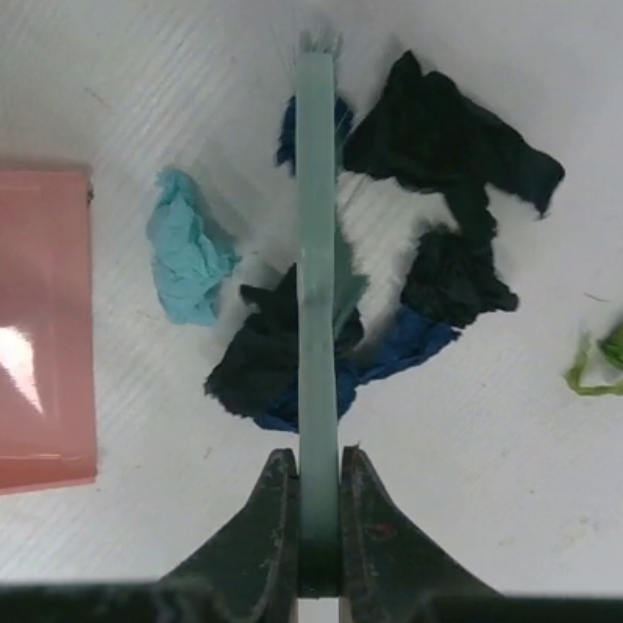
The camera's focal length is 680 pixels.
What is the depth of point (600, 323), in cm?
32.5
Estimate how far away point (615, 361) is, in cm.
31.9
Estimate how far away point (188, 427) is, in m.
0.323
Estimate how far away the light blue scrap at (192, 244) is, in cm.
28.7
